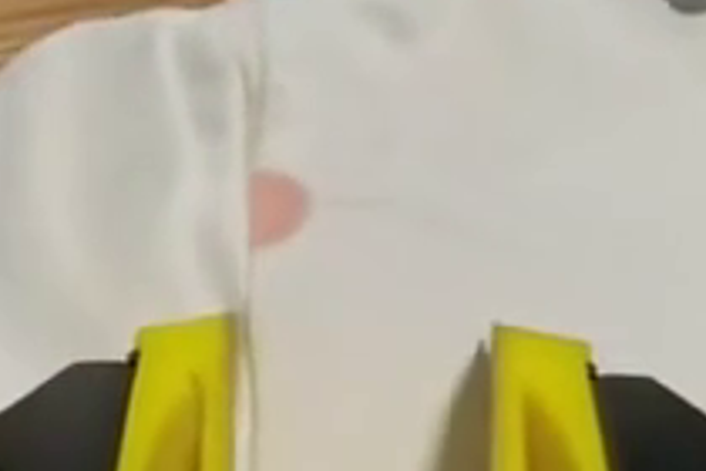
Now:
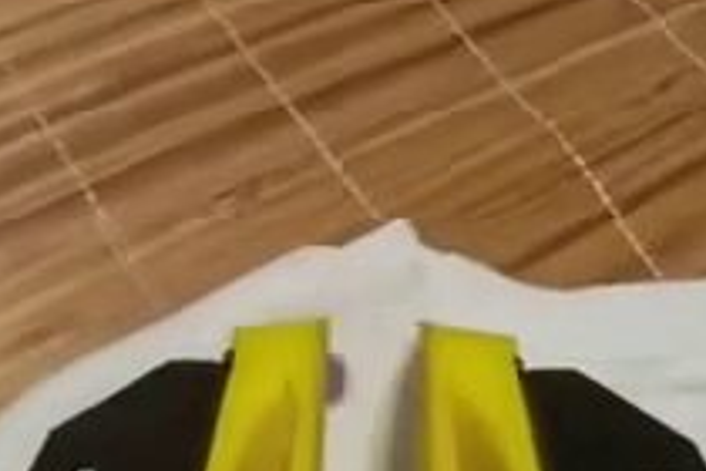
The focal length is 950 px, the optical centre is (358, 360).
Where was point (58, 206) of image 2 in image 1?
out of view
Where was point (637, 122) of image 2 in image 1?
out of view
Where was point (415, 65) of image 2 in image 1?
out of view
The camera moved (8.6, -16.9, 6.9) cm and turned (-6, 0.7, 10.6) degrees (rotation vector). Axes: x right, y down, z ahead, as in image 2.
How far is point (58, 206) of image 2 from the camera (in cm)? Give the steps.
Match in image 1: out of view, so can't triangulate
Depth by eye ≈ 22.5 cm
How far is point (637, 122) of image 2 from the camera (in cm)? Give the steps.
Match in image 1: out of view, so can't triangulate
Depth by eye ≈ 27.1 cm
